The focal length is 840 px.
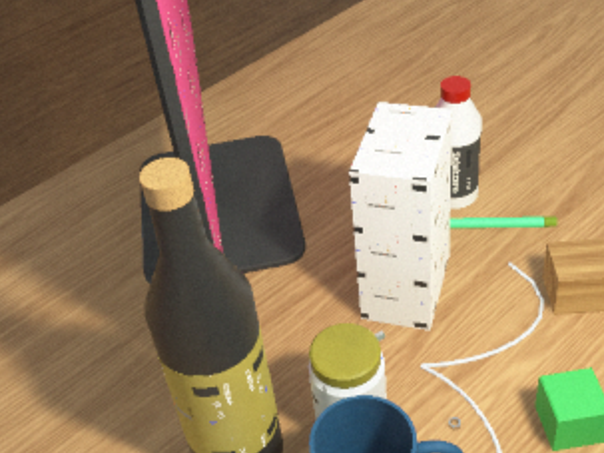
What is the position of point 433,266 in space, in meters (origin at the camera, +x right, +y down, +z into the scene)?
(0.117, 0.035, 0.746)

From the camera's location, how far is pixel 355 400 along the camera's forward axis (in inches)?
24.84

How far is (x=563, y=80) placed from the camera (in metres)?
1.055

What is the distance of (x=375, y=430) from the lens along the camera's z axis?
2.152ft

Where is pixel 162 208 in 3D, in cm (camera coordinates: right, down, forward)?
(-8.4, -1.1, 51.0)

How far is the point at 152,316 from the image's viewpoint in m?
0.569

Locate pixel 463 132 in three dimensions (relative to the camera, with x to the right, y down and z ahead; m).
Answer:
(0.162, -0.094, 0.834)

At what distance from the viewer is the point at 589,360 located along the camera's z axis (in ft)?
2.433

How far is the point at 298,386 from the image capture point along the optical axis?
2.475 ft

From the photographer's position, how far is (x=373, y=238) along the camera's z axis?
723mm

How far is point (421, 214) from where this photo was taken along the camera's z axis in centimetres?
68.6

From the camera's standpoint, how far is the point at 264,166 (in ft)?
3.188
